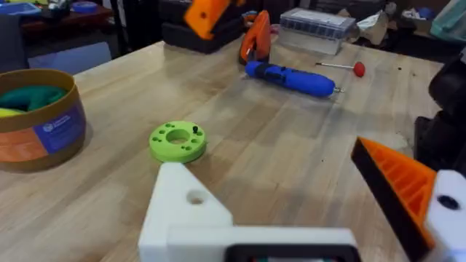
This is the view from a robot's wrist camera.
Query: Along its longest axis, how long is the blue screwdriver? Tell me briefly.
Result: Looks like 206 millimeters.
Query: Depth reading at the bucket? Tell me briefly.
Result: Its depth is about 340 millimeters.
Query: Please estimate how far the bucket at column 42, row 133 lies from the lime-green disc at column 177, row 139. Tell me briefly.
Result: About 184 millimeters.
